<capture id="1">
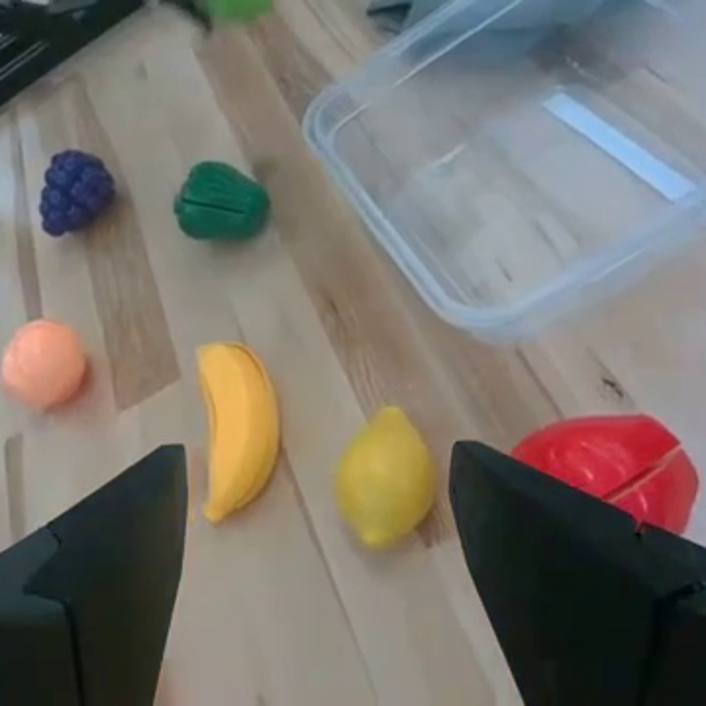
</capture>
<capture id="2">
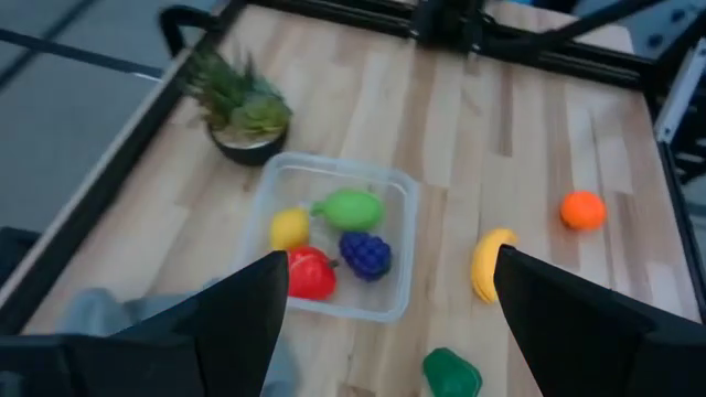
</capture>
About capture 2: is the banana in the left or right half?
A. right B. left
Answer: A.
